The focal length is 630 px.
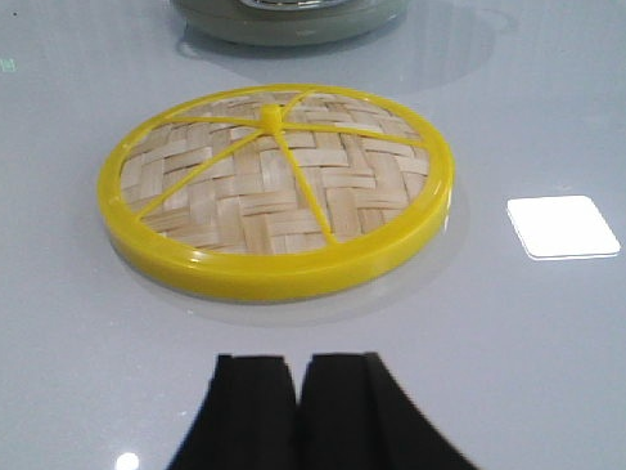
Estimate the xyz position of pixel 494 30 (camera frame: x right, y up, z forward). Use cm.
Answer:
(17.2, 19.4, 61.1)

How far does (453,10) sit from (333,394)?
2.055ft

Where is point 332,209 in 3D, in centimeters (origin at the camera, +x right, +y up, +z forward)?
(1.0, 1.4, 34.5)

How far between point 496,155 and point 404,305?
16.3 cm

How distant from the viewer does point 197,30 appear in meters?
0.638

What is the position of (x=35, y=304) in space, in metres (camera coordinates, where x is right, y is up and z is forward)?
(-0.147, -0.037, 0.332)

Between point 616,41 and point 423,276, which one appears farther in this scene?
point 616,41

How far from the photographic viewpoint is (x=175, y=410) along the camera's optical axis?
277mm

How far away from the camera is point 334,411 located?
9.5 cm

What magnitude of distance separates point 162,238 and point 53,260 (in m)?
0.072

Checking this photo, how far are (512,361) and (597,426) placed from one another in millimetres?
43

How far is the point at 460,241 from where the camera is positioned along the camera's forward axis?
14.38 inches

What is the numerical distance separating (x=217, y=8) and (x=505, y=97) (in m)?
0.252

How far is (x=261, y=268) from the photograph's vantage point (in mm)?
322

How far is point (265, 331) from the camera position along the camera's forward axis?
31.4 centimetres

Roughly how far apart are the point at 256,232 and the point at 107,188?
0.108 metres

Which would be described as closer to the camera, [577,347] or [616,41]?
[577,347]

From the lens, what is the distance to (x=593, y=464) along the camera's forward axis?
0.255 metres

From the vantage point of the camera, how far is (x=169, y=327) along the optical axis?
0.318 m

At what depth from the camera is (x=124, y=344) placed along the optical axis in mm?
309

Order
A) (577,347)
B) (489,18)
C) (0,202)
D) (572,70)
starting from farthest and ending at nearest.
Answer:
(489,18) → (572,70) → (0,202) → (577,347)

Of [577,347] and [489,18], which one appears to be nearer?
[577,347]

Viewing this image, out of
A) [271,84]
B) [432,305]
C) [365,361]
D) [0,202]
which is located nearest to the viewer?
[365,361]
